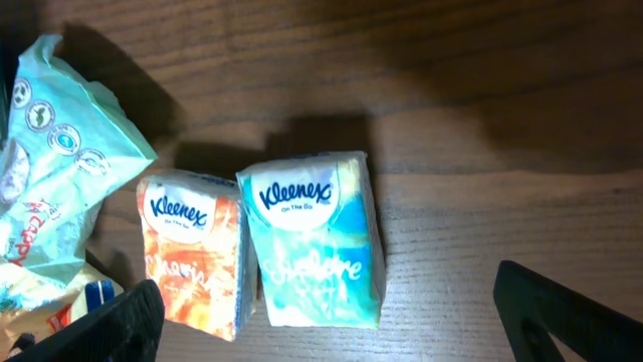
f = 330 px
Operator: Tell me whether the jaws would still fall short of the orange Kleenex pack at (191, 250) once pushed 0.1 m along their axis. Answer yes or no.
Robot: no
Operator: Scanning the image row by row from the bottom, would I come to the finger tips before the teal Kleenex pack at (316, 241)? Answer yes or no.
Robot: yes
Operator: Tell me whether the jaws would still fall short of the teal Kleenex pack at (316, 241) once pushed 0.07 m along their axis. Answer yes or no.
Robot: no
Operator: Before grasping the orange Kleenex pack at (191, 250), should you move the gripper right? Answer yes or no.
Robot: no
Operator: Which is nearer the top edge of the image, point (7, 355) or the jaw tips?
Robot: the jaw tips
